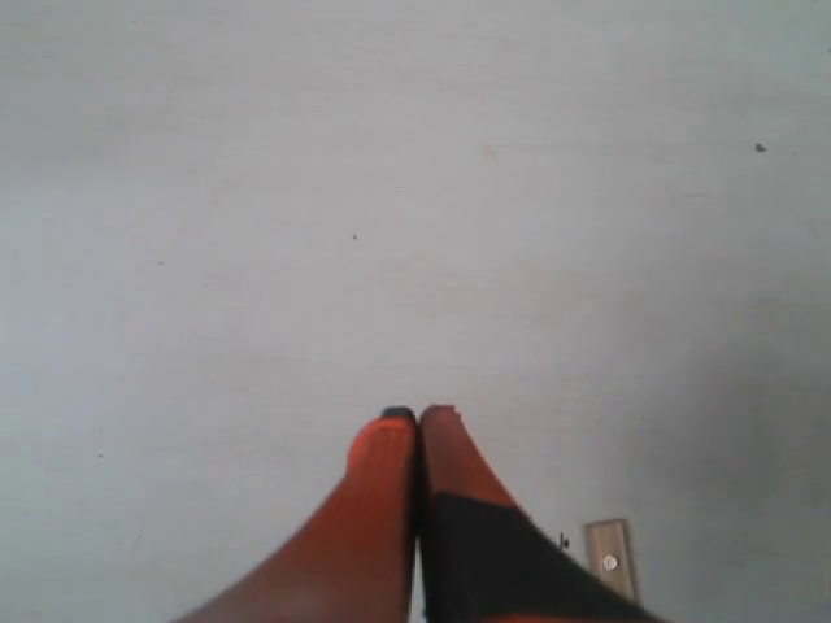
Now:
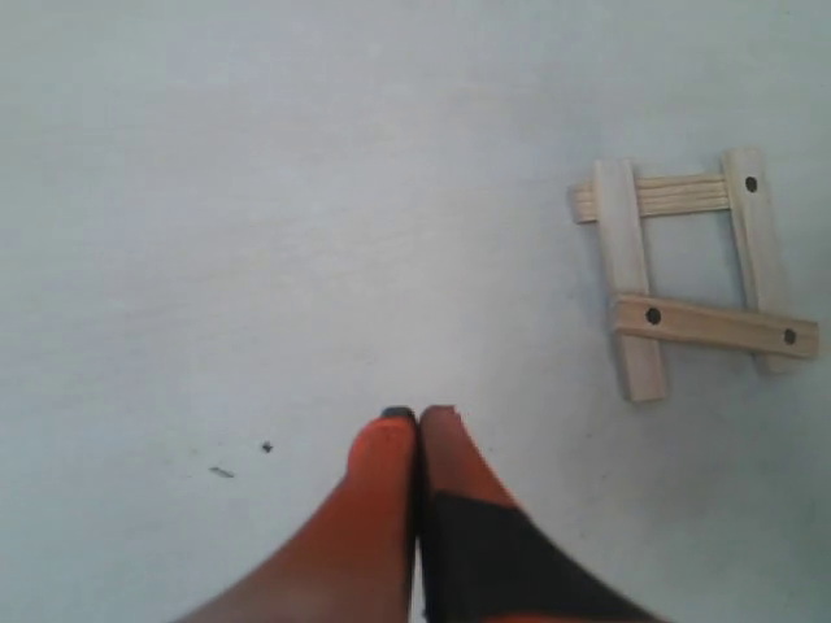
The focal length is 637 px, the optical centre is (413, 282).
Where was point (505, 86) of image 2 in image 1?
[807, 295]
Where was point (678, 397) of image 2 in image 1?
out of view
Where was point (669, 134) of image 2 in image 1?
out of view
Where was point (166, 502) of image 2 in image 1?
hidden
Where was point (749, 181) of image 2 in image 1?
out of view
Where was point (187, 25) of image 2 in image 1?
[563, 204]
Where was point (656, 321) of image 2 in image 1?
out of view
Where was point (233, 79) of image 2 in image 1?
[586, 254]
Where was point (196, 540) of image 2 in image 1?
hidden
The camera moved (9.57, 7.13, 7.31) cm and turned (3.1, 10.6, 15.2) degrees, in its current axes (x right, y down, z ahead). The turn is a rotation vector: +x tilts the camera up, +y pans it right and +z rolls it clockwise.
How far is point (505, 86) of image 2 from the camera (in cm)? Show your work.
Same point in image 1: (807, 295)
Lens distortion: small
Without the rotation = (807, 295) rotated by (-3.1, -10.6, -15.2) degrees = (655, 247)
Disparity in y = 247 - 86 = 161 px
Pixels from centre = 247 - 282 = -35 px
Depth = (focal length × move down - pixels from centre × move ahead) / disparity = (637 × 7.13 - (-35) × 7.31) / 161 = (4541.81 - (-255.85)) / 161 = 4797.66 / 161 = 29.8 cm
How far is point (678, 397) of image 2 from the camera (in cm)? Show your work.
Same point in image 1: out of view, so can't triangulate
Estimated depth ≈ 29.4 cm
